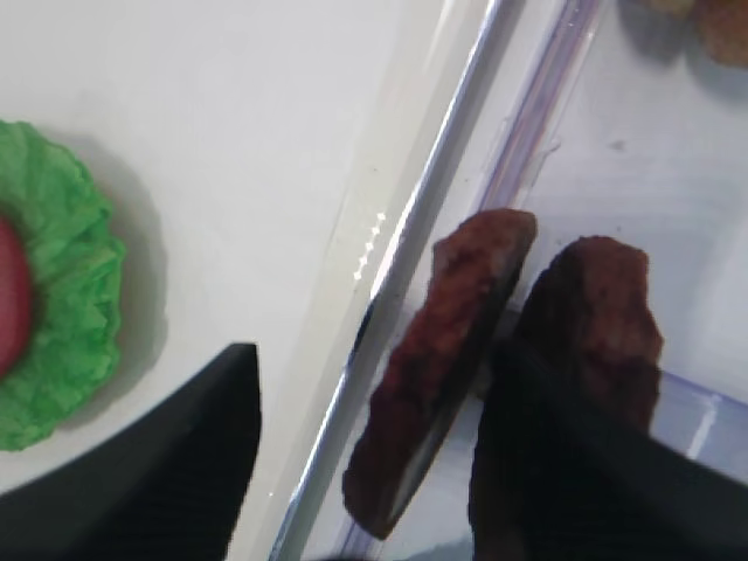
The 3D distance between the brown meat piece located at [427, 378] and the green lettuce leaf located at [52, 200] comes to 6.0 in.
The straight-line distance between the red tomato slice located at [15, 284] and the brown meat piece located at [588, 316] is 7.1 in.
